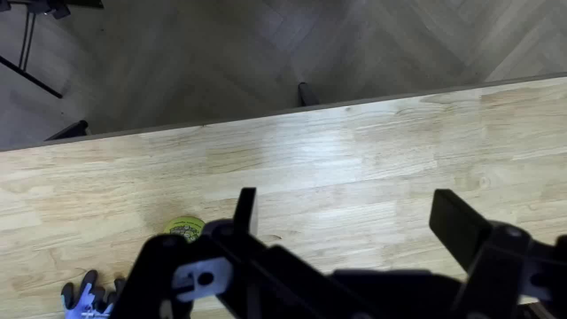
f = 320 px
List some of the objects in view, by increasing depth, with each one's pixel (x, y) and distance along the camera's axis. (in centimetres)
black metal stand: [307, 97], 105.3 cm
black metal stand: [78, 129], 111.3 cm

